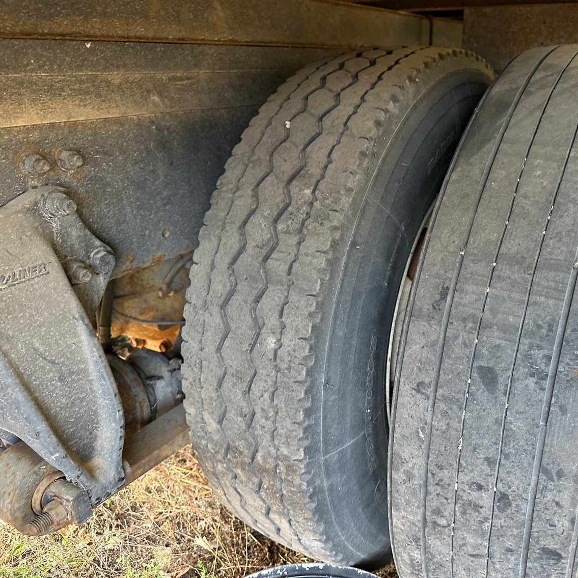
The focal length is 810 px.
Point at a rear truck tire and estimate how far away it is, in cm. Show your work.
Position in the image: (317, 291)
Opposite edges: (267, 533), (370, 52)
Apparent size = √((370 − 267)² + (533 − 52)²) = 492 px
Physical size ≈ 96.0 cm
Depth = focal length × physical size ÷ apparent size = 810 × 96.0 ÷ 492 = 158.0 cm
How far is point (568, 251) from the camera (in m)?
1.376
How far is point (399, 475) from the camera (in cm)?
152.4
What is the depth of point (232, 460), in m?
1.627
